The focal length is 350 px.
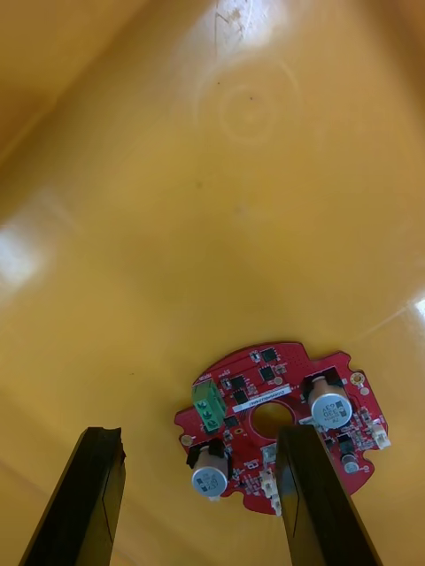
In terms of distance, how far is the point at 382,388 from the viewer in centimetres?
15.8

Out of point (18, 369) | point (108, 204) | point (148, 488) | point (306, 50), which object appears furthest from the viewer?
point (148, 488)

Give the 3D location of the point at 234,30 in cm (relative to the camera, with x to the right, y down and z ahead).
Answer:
(1.0, -7.9, 11.1)

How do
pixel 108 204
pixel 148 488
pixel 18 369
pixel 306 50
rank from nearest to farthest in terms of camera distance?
pixel 306 50 < pixel 108 204 < pixel 18 369 < pixel 148 488

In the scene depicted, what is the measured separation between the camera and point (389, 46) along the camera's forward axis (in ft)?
0.361

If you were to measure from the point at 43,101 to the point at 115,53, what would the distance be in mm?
30

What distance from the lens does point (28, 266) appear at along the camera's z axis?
0.145 meters

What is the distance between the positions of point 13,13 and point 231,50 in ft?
0.226

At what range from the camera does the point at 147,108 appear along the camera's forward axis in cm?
12.1

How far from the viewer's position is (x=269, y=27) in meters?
0.110

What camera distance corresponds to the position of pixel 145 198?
0.132 m

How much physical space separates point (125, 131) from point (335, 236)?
3.44 inches

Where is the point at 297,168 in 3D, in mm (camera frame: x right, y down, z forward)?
(34, -38, 125)

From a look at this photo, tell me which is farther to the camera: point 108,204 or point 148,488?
point 148,488

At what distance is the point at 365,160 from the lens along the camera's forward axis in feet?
0.404

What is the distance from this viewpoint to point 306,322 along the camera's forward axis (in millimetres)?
148

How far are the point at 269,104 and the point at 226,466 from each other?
0.151m

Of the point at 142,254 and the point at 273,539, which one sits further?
the point at 273,539

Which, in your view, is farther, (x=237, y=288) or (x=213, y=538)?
(x=213, y=538)

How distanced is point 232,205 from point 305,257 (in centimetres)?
3.6

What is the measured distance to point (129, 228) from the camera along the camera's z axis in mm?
137

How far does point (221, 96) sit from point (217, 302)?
3.06 inches

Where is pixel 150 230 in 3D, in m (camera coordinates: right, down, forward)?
(-0.021, -0.017, 0.137)
